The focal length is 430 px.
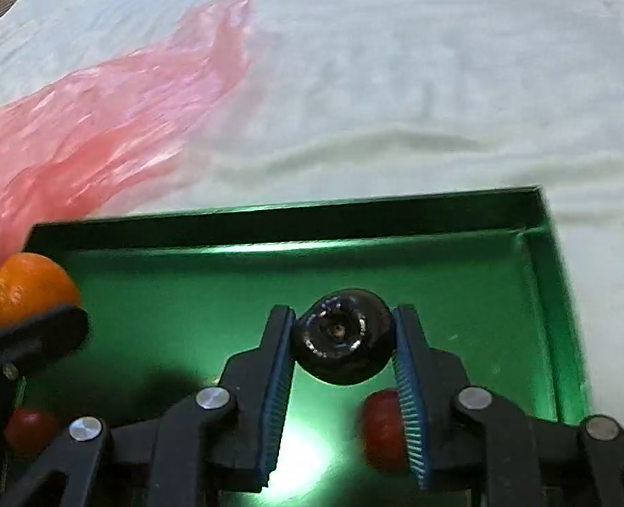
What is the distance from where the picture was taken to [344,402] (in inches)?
7.03

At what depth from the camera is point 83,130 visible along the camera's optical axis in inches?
12.00

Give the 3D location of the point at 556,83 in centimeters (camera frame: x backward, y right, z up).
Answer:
(-24.1, 16.7, 11.3)

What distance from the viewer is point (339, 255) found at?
0.716 feet

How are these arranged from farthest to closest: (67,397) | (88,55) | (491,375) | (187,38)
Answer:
(88,55)
(187,38)
(67,397)
(491,375)

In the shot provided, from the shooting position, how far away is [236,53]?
0.30 metres

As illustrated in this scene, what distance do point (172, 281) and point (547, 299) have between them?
19.2 cm

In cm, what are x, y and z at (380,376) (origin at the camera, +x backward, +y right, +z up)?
(-18.2, 2.9, -5.5)

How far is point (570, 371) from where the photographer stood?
142mm

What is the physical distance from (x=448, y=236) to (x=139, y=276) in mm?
174

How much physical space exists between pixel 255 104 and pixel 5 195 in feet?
0.63

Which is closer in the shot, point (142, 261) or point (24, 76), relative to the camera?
point (142, 261)

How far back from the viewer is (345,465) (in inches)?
6.42

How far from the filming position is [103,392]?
20.1cm

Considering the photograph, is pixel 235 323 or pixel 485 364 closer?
pixel 485 364

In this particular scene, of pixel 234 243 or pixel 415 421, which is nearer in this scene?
pixel 415 421

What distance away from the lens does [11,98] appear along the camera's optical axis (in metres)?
0.42

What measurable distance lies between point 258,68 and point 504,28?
8.18 inches

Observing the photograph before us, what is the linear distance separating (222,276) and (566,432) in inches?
7.36

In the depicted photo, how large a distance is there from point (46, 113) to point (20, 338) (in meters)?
0.33

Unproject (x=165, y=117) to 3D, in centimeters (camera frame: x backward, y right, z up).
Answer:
(-27.1, -10.2, 9.0)

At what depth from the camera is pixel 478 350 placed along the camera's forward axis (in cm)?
17.8

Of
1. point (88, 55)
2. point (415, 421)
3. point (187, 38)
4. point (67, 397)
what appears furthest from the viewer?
point (88, 55)
